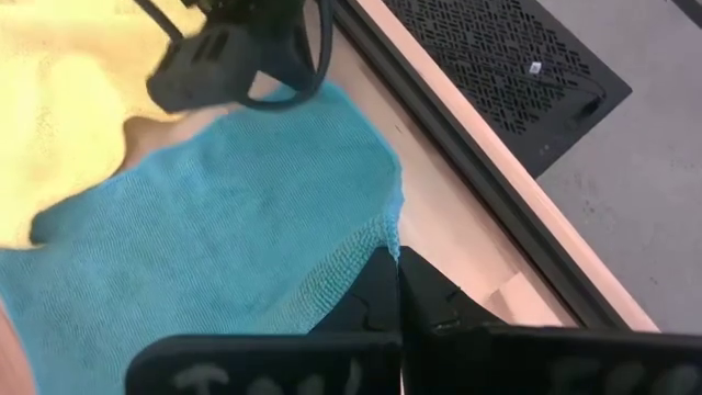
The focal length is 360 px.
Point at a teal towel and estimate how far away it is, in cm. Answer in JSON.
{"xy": [217, 243], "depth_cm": 26.1}
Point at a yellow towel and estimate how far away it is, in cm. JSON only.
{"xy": [81, 45], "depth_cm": 27.9}
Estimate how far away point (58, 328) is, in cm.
24.9
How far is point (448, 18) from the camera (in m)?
0.606
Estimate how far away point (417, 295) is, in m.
0.073
